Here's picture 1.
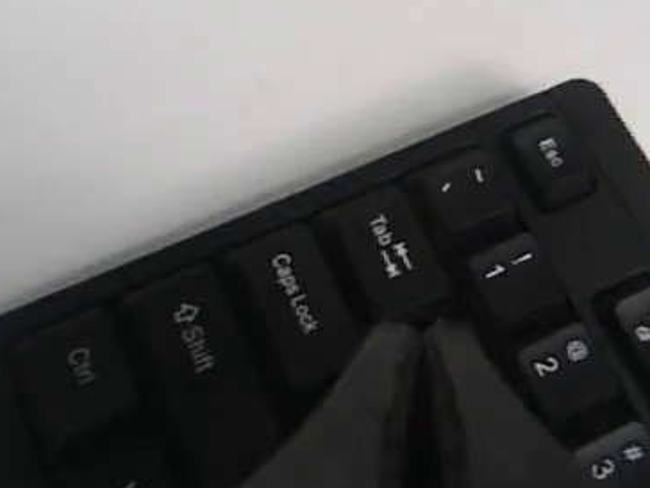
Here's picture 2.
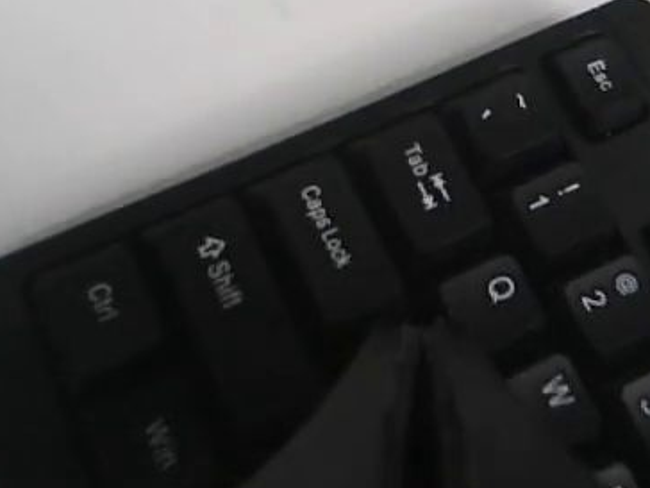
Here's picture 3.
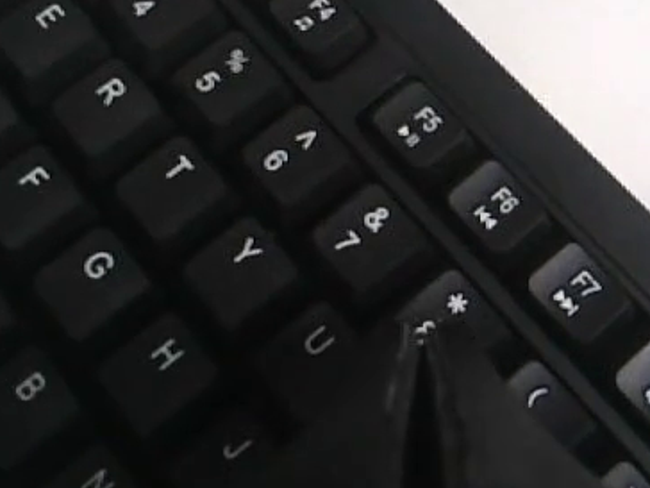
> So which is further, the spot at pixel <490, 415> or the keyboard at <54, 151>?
keyboard at <54, 151>
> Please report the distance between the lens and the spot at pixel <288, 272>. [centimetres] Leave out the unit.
14.2
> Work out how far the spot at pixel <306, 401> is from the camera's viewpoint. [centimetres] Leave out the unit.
13.6
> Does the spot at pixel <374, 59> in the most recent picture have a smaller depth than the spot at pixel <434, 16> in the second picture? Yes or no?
yes
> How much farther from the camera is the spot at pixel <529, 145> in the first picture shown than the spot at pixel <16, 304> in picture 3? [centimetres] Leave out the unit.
2.4
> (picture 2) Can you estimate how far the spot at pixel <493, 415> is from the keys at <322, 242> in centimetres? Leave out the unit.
6.4
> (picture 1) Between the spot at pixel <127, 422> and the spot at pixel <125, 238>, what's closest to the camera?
spot at pixel <127, 422>
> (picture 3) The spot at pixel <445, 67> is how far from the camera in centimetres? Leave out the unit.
15.0
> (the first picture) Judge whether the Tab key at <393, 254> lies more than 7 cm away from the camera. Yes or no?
yes
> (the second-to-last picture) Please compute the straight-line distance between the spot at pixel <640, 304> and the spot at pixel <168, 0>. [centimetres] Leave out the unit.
11.0
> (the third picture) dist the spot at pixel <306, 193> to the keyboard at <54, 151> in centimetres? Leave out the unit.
4.4
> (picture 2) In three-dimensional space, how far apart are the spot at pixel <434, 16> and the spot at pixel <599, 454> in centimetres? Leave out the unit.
9.3
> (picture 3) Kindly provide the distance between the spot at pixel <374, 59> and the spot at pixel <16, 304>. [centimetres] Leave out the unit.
7.1
